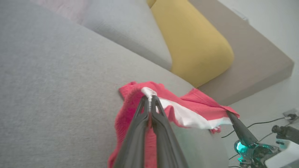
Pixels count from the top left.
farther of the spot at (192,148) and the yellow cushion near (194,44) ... the yellow cushion near (194,44)
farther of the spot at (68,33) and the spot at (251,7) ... the spot at (251,7)
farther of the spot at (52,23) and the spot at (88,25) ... the spot at (88,25)
